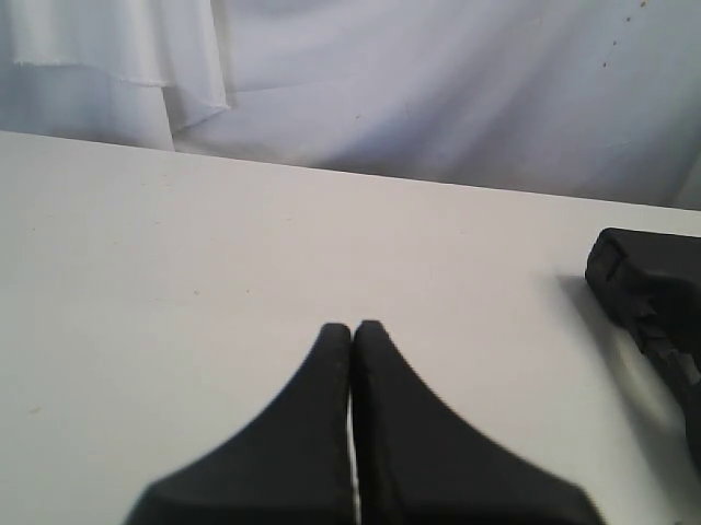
Prompt: Please tell me the depth of the point at x=466, y=119 as seen from the camera. (in cm) Round it. Say it as you would aloud.
Response: Eighty-five centimetres

Prompt: How far apart, point to point, are the point at x=30, y=464 and the point at x=68, y=130, in cm? Round it. Say it as you would aloud.
Response: Sixty-four centimetres

Prompt: From where the camera stands, is the point at x=138, y=315 or the point at x=68, y=130 closer?
Response: The point at x=138, y=315

Prompt: how about the point at x=30, y=464, is it farther than 20 centimetres from the camera
Answer yes or no.
Response: Yes

Prompt: Tell me: the point at x=369, y=176 or the point at x=31, y=430, which is nearer the camera?
Response: The point at x=31, y=430

